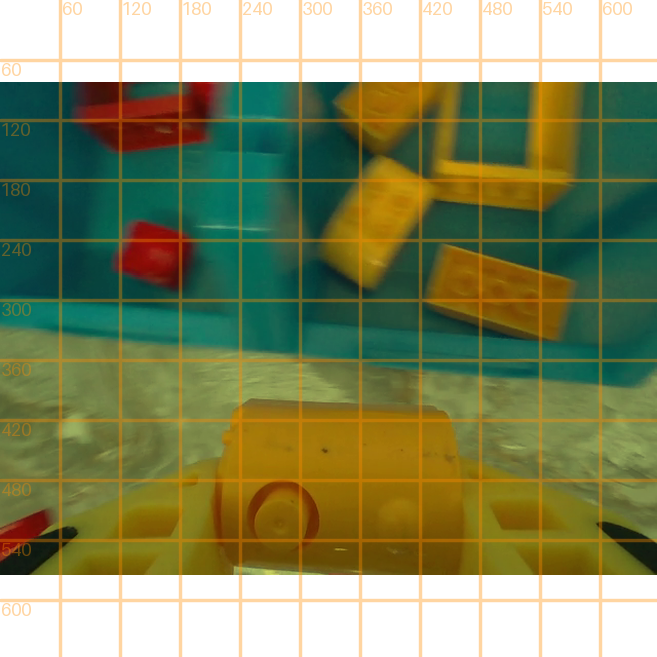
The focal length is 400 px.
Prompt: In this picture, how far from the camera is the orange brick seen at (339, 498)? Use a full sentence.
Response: Along the camera's viewing axis, the orange brick seen at (339, 498) is 6.8 cm out.

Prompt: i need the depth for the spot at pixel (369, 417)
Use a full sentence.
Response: The spot at pixel (369, 417) lies at roughly 7.7 cm from the camera.

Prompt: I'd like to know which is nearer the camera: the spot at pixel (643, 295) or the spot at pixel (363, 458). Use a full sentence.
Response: In the comparison between the spot at pixel (643, 295) and the spot at pixel (363, 458), the closer to the camera is the spot at pixel (363, 458).

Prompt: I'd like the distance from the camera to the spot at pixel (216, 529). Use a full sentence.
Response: Along the camera's viewing axis, the spot at pixel (216, 529) is 6.6 cm out.

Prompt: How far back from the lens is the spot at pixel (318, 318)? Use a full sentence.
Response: From the lens, the spot at pixel (318, 318) is about 22.8 cm away.

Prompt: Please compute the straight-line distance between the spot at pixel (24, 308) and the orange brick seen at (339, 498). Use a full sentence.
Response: distance from the spot at pixel (24, 308) to the orange brick seen at (339, 498) is roughly 19.7 cm

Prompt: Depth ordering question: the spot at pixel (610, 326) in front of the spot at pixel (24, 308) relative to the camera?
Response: Yes.

